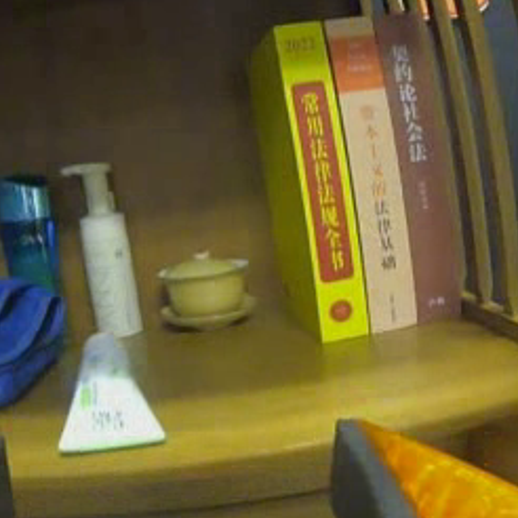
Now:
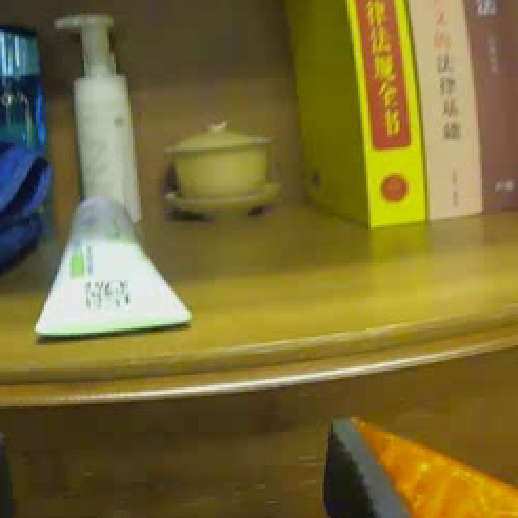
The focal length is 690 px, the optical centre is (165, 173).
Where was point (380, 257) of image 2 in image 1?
[328, 373]
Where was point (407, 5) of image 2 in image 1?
[349, 160]
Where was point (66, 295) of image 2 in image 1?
[78, 421]
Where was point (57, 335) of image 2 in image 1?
[74, 451]
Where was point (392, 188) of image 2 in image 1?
[339, 311]
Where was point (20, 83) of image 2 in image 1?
[35, 225]
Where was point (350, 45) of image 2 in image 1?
[301, 199]
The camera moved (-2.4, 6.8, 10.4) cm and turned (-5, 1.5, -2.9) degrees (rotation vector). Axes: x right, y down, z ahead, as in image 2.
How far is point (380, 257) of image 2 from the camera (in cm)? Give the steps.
Match in image 1: (328, 373)
Lens distortion: too large to triangulate
Depth ≈ 32.1 cm
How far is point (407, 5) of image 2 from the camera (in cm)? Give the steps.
Match in image 1: (349, 160)
Lens distortion: too large to triangulate
Depth ≈ 37.8 cm
